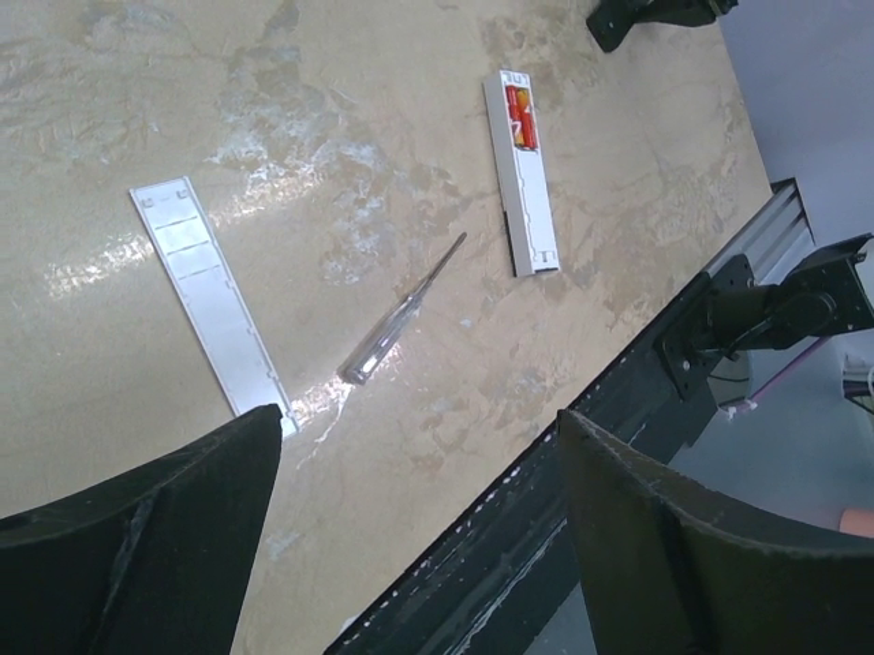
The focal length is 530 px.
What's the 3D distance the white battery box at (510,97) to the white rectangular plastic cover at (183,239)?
approximately 0.247 m
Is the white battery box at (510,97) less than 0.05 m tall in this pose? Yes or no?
yes
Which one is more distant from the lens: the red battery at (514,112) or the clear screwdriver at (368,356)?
the red battery
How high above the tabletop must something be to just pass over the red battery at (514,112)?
approximately 0.023 m
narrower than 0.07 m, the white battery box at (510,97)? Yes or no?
yes
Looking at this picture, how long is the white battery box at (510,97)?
approximately 0.148 m
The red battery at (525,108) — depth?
approximately 0.393 m
